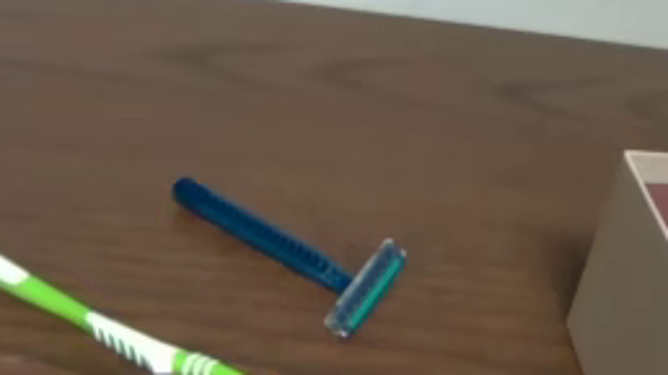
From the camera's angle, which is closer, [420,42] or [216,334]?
[216,334]

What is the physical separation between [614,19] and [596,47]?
1.08 inches

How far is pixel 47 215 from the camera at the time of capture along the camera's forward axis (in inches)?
15.87

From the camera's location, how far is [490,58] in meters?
0.584

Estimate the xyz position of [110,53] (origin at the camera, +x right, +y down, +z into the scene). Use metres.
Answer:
(-0.126, -0.079, 0.529)

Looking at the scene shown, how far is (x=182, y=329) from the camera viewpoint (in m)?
0.352

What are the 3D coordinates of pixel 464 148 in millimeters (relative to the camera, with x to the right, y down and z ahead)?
(76, -22, 482)

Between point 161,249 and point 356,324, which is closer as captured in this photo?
point 356,324

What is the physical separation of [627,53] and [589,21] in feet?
0.129

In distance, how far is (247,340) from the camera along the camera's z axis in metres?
0.350

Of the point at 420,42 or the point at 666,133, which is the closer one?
the point at 666,133

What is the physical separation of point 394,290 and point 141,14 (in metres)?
0.291

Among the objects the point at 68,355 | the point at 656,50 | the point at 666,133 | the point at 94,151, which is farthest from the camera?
the point at 656,50

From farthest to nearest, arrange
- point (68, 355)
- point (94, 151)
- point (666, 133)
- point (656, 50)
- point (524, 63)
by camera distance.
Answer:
1. point (656, 50)
2. point (524, 63)
3. point (666, 133)
4. point (94, 151)
5. point (68, 355)

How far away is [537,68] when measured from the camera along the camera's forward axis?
1.891ft

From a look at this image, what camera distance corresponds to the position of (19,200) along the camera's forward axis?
0.410m

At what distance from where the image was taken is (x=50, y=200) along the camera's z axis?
1.351 ft

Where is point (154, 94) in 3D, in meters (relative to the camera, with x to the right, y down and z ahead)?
(-0.095, -0.052, 0.496)

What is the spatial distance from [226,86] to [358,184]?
0.115 metres

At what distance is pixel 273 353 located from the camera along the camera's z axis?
0.346 m

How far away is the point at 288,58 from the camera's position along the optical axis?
1.799 ft

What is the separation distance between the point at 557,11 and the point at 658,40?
0.089 meters

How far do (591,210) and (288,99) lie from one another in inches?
7.35
